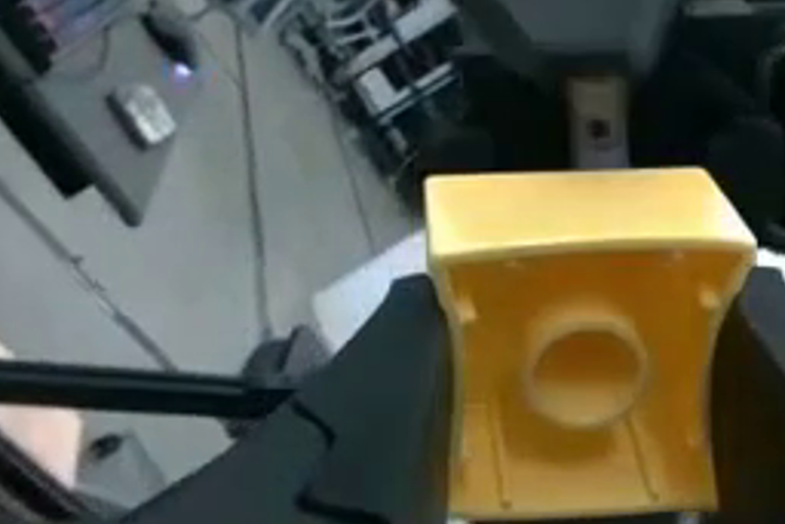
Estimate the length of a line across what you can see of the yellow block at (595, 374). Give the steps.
Physical size ≈ 3.5 cm
Endpoints: (587, 174), (601, 514)
Apparent size = √((601 - 587)² + (514 - 174)²) = 340 px
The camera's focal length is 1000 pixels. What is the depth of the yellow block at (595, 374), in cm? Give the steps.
Depth = focal length × physical size / apparent size = 1000 × 3.5 / 340 = 10.3 cm
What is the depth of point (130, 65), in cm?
122.0
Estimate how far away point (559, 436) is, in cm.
10.0
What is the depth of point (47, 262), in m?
2.552
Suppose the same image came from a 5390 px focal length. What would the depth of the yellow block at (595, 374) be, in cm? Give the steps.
Depth = focal length × physical size / apparent size = 5390 × 3.5 / 340 = 55.5 cm
